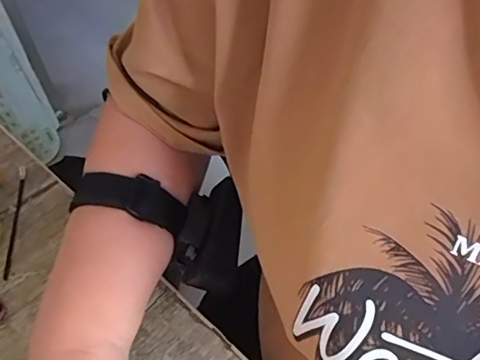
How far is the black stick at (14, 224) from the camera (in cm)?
39.7
